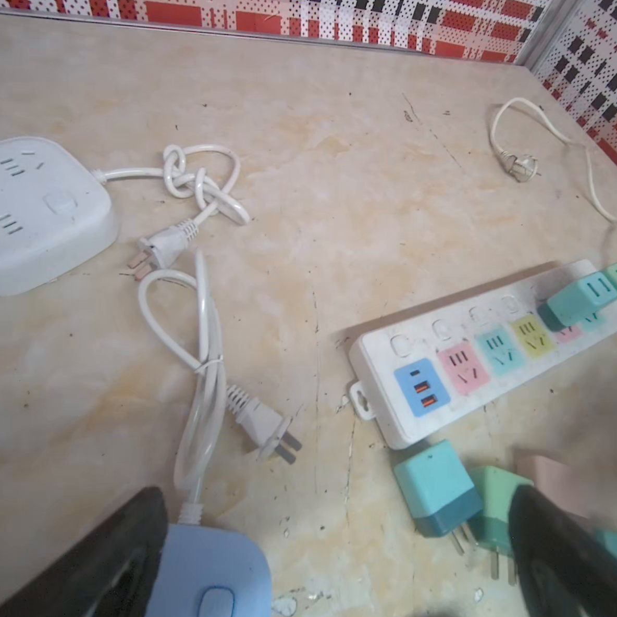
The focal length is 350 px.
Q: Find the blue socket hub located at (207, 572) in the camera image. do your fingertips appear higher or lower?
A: The fingertips are higher in the camera image.
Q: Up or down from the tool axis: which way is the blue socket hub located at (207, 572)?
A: The gripper should go down.
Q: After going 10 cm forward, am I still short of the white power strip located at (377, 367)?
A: yep
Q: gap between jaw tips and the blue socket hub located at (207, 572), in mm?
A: 119 mm from the fingertips.
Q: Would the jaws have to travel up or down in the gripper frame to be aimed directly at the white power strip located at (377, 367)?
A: Move down.
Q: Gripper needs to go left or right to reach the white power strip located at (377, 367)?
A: Right, I think.
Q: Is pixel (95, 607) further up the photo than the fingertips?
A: Nope.
